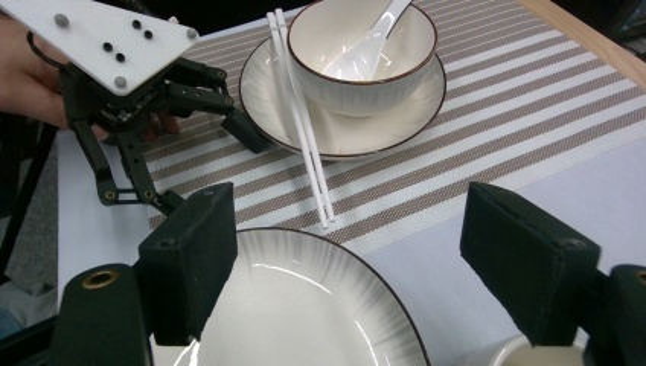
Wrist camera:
[request] The white spoon located at 369,41 and the spot at pixel 593,64: distance, in meters? Digits only.
[reply] 0.235
[request] I want to know how far the spot at pixel 515,54 is from the spot at pixel 552,163. I need it in meters. Digits only.
[reply] 0.140
[request] Okay, the spot at pixel 148,185 versus the white spoon located at 369,41: which one's closer to the camera?
[reply] spot at pixel 148,185
[request] From the camera's viewpoint, is the spot at pixel 515,54 closer in than the spot at pixel 552,163? Yes or no?
[reply] No
[request] Quick one: depth of the spot at pixel 593,64, in meters? Digits only.
[reply] 0.328
